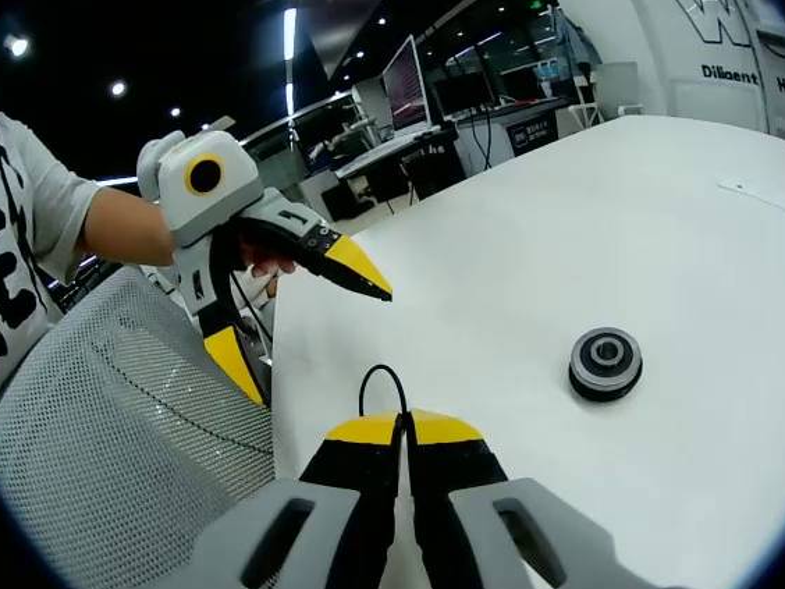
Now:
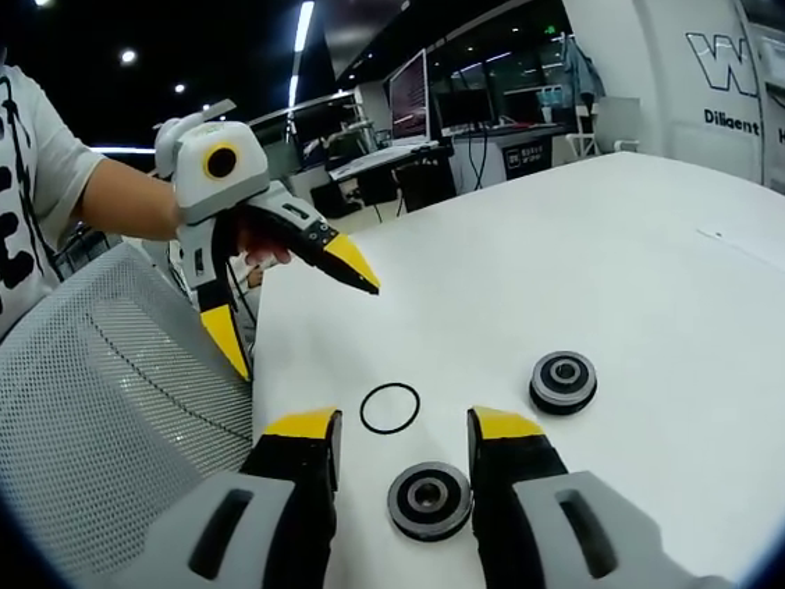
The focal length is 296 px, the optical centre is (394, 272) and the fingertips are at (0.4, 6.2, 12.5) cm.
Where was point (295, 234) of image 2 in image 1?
[294, 242]
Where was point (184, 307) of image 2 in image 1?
[194, 326]
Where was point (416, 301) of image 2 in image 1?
[436, 292]
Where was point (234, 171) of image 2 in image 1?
[221, 184]
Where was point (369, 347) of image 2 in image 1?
[391, 348]
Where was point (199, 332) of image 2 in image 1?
[206, 356]
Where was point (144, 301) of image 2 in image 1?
[152, 324]
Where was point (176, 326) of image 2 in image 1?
[188, 346]
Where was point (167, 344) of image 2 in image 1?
[180, 365]
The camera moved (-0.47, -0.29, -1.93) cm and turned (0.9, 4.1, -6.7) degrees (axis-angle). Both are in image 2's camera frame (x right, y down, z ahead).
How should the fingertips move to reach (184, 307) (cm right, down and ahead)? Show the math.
Same point in image 1: (194, 326)
Lens distortion: too large to triangulate
Depth ≈ 23.7 cm
Right of the camera ≈ -20.8 cm
Down from the camera ≈ 3.4 cm
Offset = (right, down, depth) - fingertips = (-20.8, 3.4, 23.7) - (0.4, 6.2, 12.5) = (-21.2, -2.8, 11.2) cm
Between the fingers? no
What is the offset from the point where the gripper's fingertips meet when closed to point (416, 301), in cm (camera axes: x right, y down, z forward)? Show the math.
Same point in image 1: (436, 292)
Lens distortion: small
Corrected for the turn = (436, 292) rotated by (-0.9, -4.1, 6.7) degrees = (412, 300)
Parallax in x = 412 - 416 = -4 px, too small to triangulate
Depth ≈ 30.2 cm
Right of the camera = (x - centre x) × depth / focal length = (416 - 394) × 30.2 / 296 = 2.2 cm
Down from the camera = (y - centre y) × depth / focal length = (301 - 272) × 30.2 / 296 = 3.0 cm
Offset = (right, down, depth) - fingertips = (2.2, 3.0, 30.2) - (0.4, 6.2, 12.5) = (1.8, -3.2, 17.7) cm
Between the fingers? no
